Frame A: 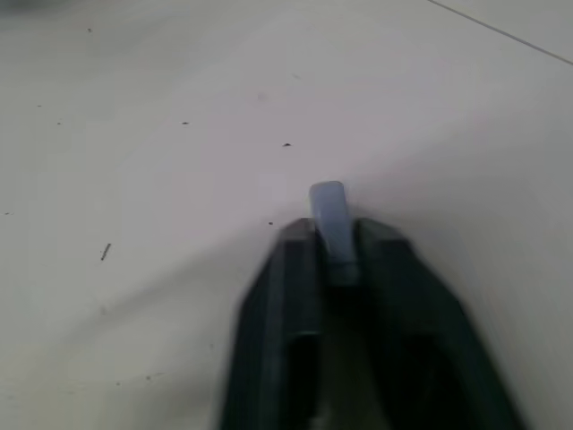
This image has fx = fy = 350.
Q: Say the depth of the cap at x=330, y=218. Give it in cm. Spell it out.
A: nine centimetres
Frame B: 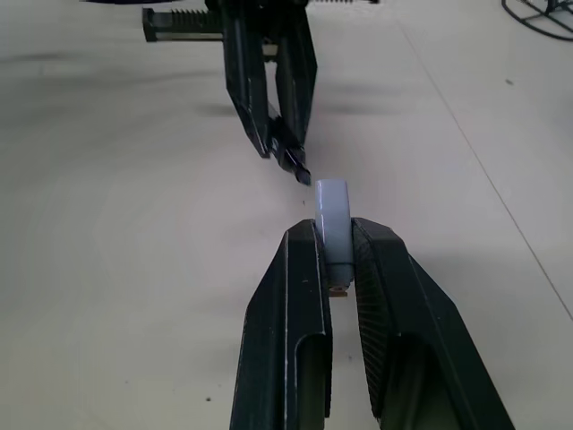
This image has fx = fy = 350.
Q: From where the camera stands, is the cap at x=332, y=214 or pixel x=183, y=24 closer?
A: the cap at x=332, y=214
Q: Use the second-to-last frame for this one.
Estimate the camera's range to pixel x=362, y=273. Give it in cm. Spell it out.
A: eight centimetres
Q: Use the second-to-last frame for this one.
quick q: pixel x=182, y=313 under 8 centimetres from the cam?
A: no
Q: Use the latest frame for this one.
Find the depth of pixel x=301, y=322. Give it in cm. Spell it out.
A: six centimetres
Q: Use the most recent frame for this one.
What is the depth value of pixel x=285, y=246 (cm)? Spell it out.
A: eight centimetres
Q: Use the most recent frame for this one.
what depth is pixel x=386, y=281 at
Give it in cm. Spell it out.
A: seven centimetres
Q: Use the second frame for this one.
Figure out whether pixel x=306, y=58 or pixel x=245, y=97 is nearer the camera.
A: pixel x=245, y=97
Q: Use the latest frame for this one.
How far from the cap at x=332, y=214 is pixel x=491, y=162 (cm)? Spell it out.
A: twenty-seven centimetres
